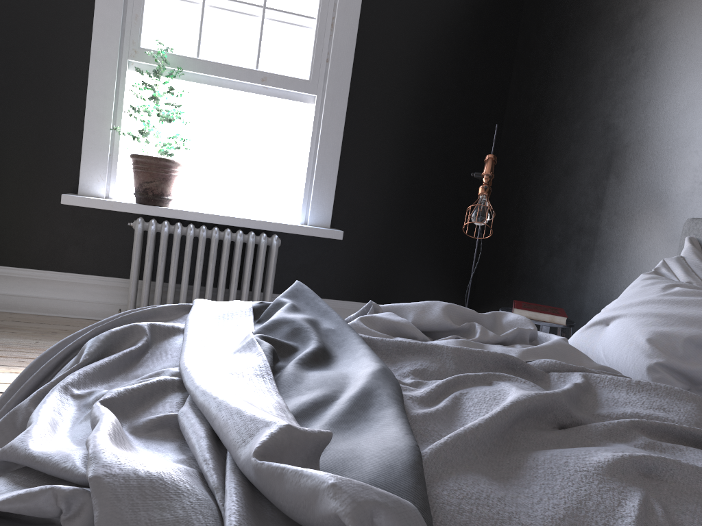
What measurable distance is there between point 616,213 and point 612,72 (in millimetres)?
927

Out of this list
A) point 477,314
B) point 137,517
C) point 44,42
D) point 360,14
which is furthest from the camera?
point 360,14

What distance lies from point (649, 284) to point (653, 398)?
0.97 m

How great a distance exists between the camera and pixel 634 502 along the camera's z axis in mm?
1098

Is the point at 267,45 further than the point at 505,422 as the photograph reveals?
Yes

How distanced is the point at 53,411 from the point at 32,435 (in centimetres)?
22

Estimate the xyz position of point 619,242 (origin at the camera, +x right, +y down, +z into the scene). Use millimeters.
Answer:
(1586, -195, 3593)

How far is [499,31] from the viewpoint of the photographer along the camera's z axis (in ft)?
16.4

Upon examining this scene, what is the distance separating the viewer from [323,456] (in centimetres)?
106

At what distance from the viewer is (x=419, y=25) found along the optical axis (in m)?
4.84

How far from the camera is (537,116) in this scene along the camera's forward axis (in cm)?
464

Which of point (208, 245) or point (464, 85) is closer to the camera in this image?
point (208, 245)

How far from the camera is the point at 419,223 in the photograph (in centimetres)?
509

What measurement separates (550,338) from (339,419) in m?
1.32

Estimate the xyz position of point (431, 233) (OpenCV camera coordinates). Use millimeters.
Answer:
(680, -355, 5134)

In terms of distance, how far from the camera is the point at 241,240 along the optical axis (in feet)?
14.4

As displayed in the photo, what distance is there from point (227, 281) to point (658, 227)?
9.98 ft

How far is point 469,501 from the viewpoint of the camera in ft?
3.32

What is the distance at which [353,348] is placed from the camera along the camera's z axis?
1716mm

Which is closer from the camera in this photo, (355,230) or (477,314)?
(477,314)

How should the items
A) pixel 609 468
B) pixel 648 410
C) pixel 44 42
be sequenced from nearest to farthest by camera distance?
1. pixel 609 468
2. pixel 648 410
3. pixel 44 42

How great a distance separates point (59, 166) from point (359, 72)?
2.34 metres

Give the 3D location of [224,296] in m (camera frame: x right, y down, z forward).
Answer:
(-0.99, 0.17, 4.77)
